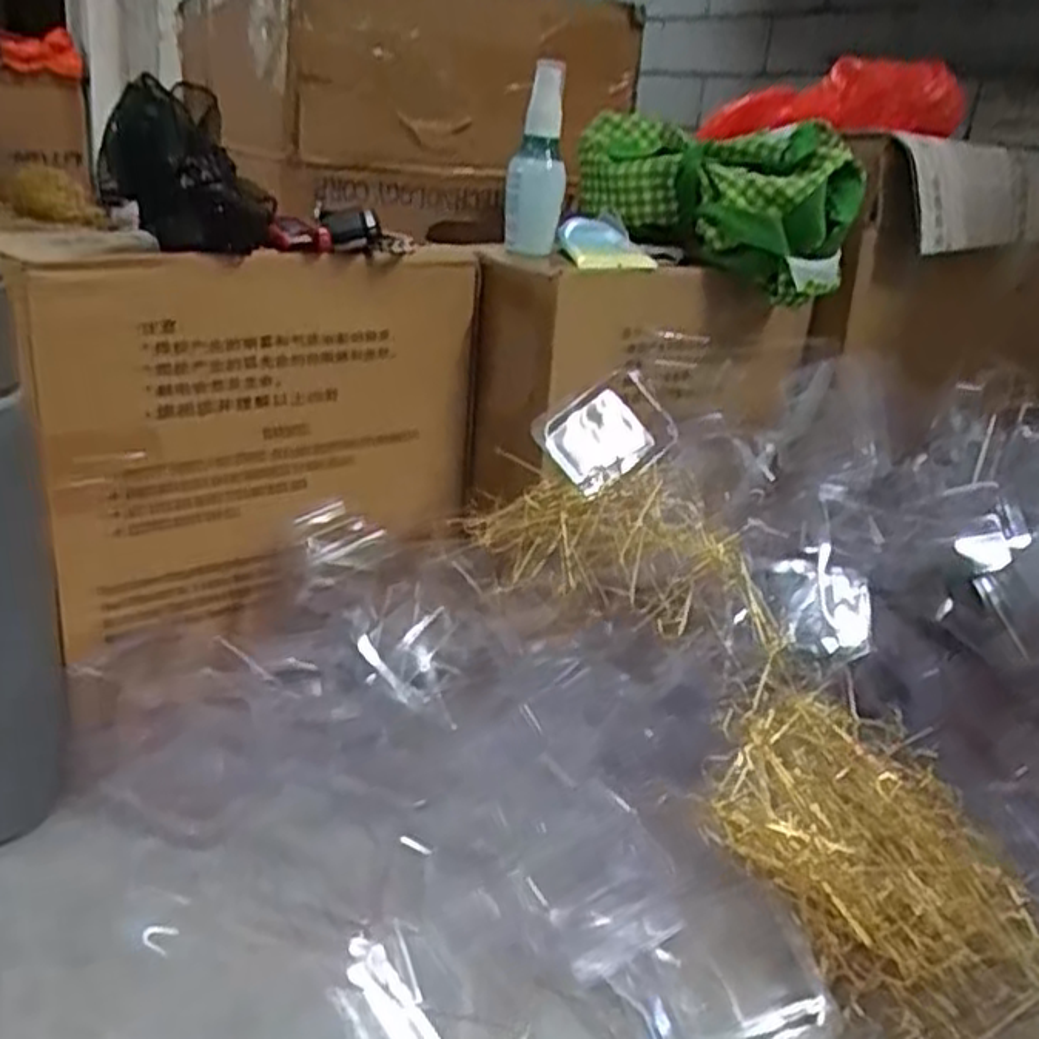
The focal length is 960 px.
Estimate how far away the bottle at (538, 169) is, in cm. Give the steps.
Edges: (540, 59), (531, 256)
Physical size ≈ 13.1 cm
Size in the image = √((540 − 531)² + (256 − 59)²) = 197 px
Depth = focal length × physical size / size in the image = 960 × 13.1 / 197 = 63.8 cm
